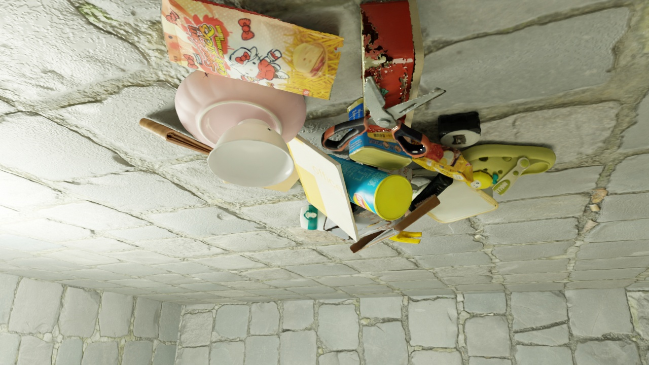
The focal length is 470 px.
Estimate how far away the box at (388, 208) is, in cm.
91.4
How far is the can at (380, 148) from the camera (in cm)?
71.3
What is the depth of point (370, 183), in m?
0.757
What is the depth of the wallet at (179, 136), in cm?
76.2
